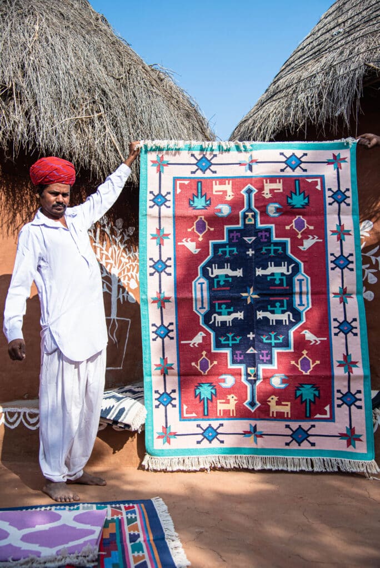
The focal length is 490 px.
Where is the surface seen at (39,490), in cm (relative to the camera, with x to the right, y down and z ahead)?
(-93, 127, 303)

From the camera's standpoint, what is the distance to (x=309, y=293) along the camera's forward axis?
340 centimetres

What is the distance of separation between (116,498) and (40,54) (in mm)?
3336

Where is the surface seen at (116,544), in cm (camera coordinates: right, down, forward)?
(-34, 121, 229)

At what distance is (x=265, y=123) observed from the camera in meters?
4.26

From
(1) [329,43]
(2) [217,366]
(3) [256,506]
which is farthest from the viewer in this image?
(1) [329,43]

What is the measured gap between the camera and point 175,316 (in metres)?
3.42

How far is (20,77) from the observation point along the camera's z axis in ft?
12.1

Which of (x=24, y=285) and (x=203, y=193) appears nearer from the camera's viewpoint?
(x=24, y=285)

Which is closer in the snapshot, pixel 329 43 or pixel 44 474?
pixel 44 474

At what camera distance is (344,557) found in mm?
2209

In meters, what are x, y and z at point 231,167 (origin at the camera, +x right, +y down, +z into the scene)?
(0.29, -0.83, 3.50)

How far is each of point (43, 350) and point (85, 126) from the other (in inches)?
75.7

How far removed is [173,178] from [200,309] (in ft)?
3.11

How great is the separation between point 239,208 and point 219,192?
0.59 ft

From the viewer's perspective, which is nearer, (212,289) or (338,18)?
(212,289)

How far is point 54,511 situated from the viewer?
2.50 m

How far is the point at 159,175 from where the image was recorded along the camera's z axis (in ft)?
11.5

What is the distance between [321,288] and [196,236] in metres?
0.94

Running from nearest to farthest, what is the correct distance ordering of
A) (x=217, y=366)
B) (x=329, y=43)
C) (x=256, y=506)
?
(x=256, y=506) → (x=217, y=366) → (x=329, y=43)

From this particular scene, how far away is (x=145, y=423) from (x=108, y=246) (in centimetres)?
161

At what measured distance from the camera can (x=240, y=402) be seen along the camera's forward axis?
11.1ft

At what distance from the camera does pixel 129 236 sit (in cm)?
434
